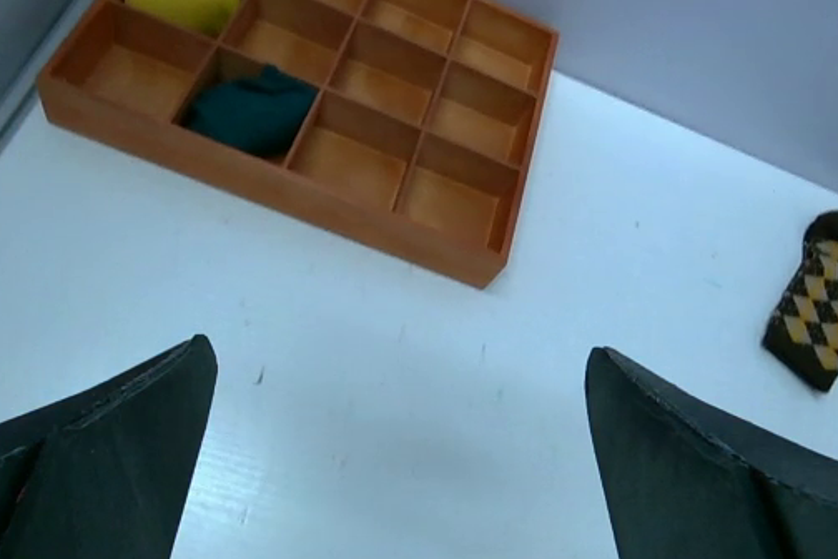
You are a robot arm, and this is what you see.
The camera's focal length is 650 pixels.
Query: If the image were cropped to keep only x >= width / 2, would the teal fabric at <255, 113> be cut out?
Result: yes
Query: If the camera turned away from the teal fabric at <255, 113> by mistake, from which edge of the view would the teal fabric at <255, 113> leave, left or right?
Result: left
